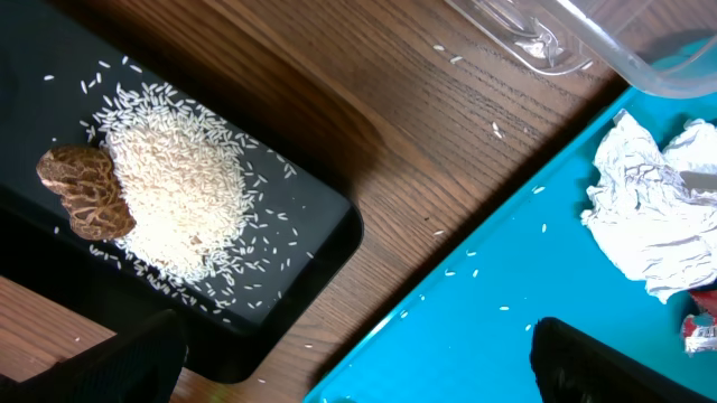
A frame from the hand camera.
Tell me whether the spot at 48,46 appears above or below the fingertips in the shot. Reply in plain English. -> In the shot, the spot at 48,46 is above the fingertips.
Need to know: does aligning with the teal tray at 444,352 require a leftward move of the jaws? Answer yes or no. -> No.
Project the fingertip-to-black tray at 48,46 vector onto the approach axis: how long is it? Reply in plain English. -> About 6.4 inches along the axis.
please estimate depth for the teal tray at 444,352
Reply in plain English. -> The depth is 11.5 inches.
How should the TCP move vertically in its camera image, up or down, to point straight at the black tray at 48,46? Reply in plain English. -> Up, toward the black tray at 48,46.
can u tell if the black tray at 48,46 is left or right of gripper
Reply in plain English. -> Hmm, left.
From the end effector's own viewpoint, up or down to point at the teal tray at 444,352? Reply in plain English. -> Move down in the image.
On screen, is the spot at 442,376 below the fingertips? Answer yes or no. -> Yes.
